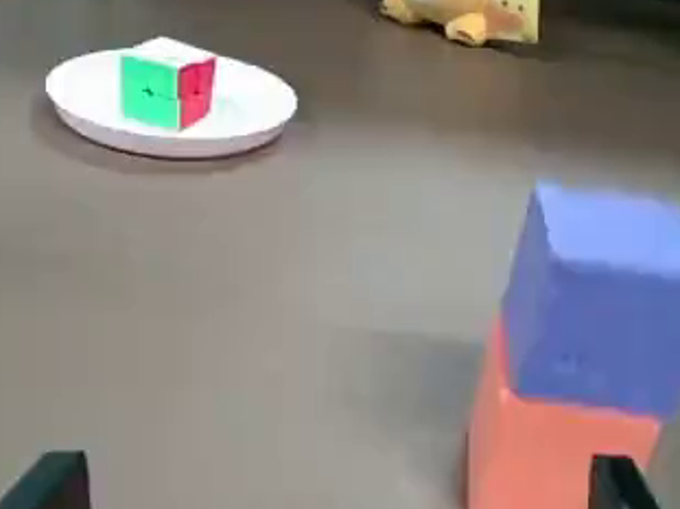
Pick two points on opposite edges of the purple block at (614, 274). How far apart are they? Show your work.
Real span ≈ 8.1 cm
Opposite edges: (594, 405), (627, 196)
Span in pixels = √((627 − 594)² + (405 − 196)²) = 212 px
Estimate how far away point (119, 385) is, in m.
0.372
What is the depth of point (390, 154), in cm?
65.4
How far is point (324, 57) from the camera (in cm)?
84.5
